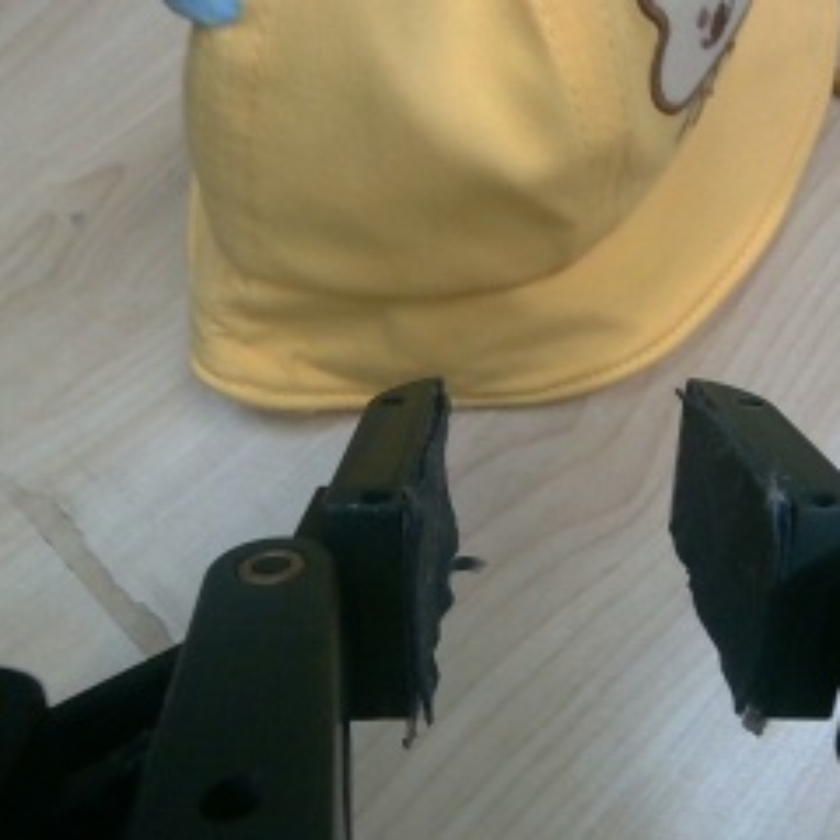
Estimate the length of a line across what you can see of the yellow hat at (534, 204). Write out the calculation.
Actual size: about 15.5 cm
Edge pixels: (194, 204), (785, 204)
Size in the image = 785 - 194 = 591 px
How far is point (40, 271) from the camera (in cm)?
23.1
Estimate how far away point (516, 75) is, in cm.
14.3
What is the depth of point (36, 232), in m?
0.235
